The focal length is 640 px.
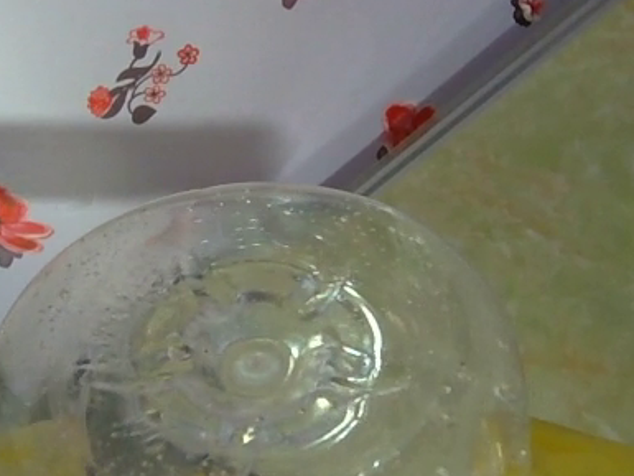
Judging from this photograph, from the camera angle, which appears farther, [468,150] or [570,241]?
[468,150]

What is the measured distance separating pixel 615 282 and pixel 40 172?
518mm

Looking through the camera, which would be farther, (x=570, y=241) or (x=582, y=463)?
(x=570, y=241)

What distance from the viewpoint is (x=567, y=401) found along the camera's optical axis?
0.457 m

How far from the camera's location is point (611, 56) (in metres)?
0.575

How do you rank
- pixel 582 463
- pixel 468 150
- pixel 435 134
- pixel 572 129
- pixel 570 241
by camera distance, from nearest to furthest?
pixel 582 463 → pixel 570 241 → pixel 572 129 → pixel 468 150 → pixel 435 134

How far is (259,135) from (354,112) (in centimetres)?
10.8

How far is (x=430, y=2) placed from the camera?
639 mm

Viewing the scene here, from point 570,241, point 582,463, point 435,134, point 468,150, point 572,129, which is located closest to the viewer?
point 582,463

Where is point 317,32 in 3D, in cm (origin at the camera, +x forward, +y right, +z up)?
(61.9, 0.0, 20.2)

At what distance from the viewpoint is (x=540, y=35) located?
2.185ft

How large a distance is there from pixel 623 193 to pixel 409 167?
0.210 m

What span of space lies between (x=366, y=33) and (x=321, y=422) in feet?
1.985

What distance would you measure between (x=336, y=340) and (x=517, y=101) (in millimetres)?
576

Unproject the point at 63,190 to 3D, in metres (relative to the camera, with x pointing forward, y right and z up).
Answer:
(0.639, -0.260, 0.049)

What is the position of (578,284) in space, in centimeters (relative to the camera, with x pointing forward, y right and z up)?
(49.2, 19.4, -3.4)

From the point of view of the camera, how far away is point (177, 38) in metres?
0.577

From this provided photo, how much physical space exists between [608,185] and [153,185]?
43.1 cm

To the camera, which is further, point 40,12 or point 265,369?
point 40,12

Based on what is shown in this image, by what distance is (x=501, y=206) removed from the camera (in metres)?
0.564

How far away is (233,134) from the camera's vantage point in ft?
2.175

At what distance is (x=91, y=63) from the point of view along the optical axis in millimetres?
566

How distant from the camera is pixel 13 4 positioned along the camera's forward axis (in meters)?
0.512
